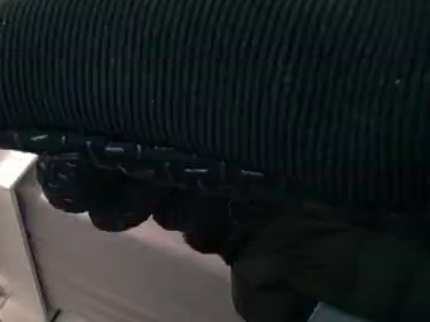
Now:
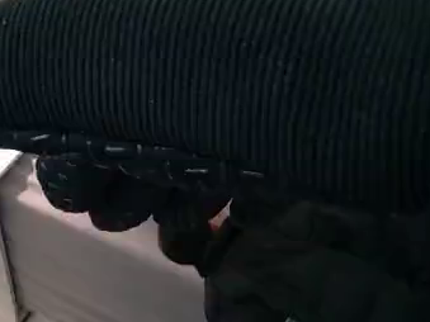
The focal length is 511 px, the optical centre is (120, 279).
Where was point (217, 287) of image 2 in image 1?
[242, 275]
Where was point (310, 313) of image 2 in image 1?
[342, 297]
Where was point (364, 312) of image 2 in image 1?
[400, 293]
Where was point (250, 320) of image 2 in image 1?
[280, 307]
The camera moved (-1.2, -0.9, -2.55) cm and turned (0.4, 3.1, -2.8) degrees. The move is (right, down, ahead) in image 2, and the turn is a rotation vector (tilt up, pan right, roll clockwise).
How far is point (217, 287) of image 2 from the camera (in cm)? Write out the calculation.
Match in image 1: (242, 275)
Lens distortion: small
Corrected for the turn = (242, 275) rotated by (-0.4, -3.1, 2.8) degrees = (213, 284)
Disparity in x = 213 - 217 = -4 px, too small to triangulate
Depth by eye ≈ 150.0 cm
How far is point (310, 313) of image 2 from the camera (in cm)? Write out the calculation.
Match in image 1: (342, 297)
Lens distortion: small
Corrected for the turn = (342, 297) rotated by (-0.4, -3.1, 2.8) degrees = (309, 310)
Disparity in y = 310 - 313 = -3 px, too small to triangulate
Depth by eye ≈ 127.0 cm
